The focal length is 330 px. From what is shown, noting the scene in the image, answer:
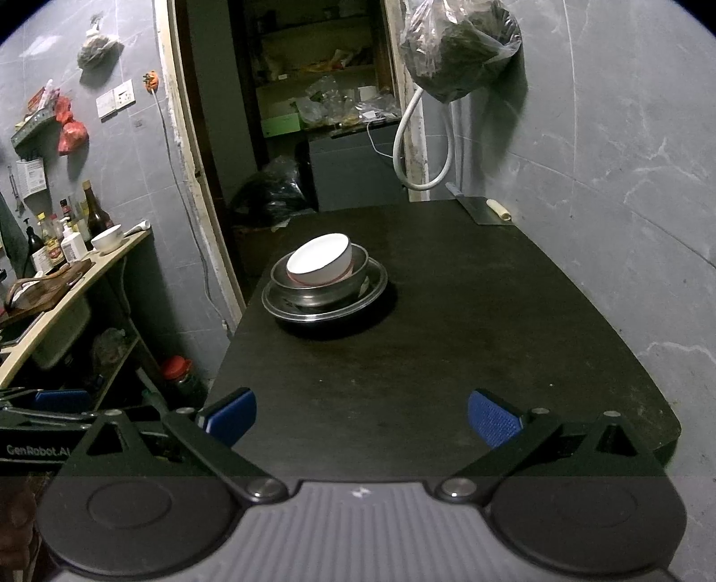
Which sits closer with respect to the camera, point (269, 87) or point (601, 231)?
point (601, 231)

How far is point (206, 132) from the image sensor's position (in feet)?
3.175

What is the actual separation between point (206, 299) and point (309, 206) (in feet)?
3.152

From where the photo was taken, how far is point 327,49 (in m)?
1.619

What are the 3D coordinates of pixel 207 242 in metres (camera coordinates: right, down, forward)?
(-0.555, -0.248, 1.075)

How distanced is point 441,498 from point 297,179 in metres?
2.056

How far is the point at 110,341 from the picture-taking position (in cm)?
100.9

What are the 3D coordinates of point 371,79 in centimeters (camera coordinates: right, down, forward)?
(5.0, -150.7, 176.9)

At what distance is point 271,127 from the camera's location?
1.822 metres

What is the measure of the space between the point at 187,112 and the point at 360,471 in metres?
1.151

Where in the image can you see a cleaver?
[486, 209]

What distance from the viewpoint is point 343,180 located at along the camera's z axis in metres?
1.333

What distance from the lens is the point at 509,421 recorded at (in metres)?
0.096

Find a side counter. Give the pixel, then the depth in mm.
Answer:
[80,289], 671 mm

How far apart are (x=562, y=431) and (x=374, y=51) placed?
90.42 inches

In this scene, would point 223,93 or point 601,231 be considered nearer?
point 601,231

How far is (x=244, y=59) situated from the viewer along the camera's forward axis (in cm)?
158.8

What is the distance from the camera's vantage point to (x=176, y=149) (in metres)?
0.874

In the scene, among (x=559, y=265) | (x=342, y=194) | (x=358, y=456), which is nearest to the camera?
(x=358, y=456)
